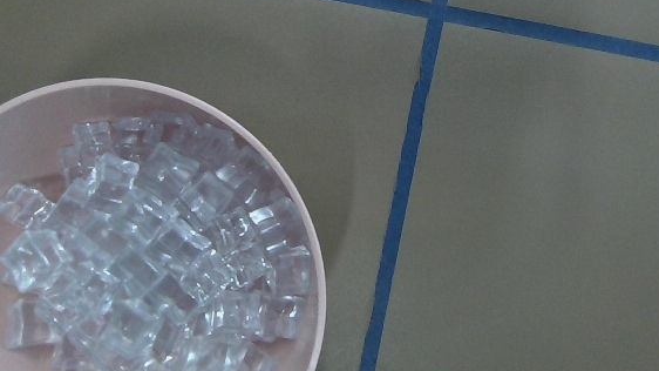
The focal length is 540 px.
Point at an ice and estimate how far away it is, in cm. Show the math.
Location: (27, 330)
Endpoints: (32, 298), (32, 345)
Apparent size = 345 - 298 = 47 px
Actual size ≈ 2.5 cm
Depth = focal length · actual size / apparent size = 540 · 2.5 / 47 = 28.7 cm
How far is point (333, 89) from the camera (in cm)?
33.9
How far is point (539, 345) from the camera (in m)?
0.34
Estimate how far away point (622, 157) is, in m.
0.34
